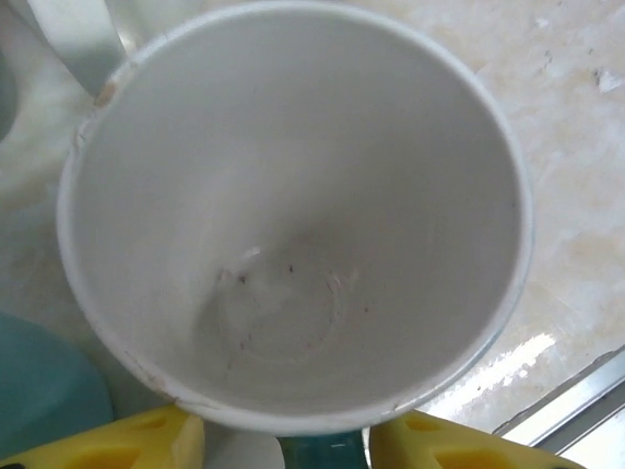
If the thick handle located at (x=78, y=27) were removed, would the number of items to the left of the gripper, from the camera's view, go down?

yes

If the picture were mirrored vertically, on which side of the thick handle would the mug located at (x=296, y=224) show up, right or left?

right

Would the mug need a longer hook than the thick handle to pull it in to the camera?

yes

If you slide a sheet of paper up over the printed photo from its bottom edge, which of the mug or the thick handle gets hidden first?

the mug

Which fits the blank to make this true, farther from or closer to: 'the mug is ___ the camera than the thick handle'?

farther from

